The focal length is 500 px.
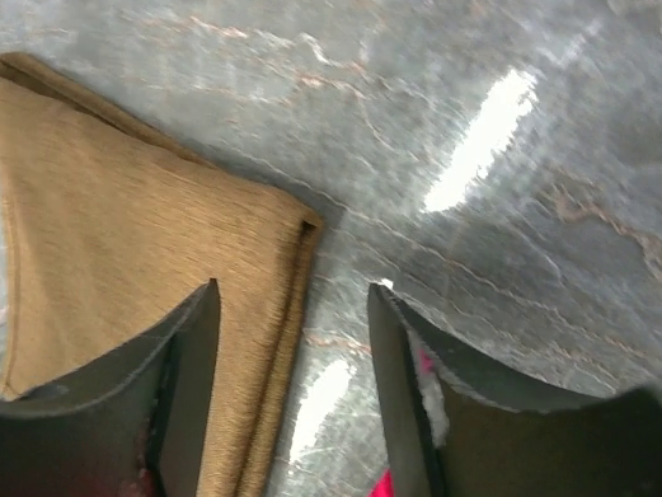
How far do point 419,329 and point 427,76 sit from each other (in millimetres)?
71

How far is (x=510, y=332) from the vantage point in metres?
0.140

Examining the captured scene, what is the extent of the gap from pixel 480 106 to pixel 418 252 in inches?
1.77

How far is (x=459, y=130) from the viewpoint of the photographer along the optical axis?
0.135m

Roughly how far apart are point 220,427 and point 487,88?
0.160 m

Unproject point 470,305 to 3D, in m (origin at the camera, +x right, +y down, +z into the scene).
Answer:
(0.040, 0.016, 0.145)

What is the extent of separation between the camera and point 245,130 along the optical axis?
0.587 ft

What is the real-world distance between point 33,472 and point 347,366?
0.438 feet

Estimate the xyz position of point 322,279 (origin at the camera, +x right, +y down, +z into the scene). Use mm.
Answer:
(-3, 11, 175)

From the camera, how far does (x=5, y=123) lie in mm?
244

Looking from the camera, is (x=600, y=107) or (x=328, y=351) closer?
(x=600, y=107)

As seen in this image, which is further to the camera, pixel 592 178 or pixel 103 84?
pixel 103 84

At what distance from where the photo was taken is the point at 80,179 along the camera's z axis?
0.749 ft

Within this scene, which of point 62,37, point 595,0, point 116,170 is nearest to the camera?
point 595,0

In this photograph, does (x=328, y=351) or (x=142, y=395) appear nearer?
(x=142, y=395)

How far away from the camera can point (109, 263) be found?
0.245 metres

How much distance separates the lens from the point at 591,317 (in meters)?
0.127

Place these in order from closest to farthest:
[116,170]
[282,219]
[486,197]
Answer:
[486,197] → [282,219] → [116,170]

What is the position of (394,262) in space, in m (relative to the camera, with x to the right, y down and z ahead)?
(0.019, 0.004, 0.156)

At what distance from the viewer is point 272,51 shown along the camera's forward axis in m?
0.164

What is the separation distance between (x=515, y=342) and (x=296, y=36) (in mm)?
114

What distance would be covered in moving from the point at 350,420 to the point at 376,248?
0.218 ft

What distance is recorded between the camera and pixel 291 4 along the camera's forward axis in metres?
0.156
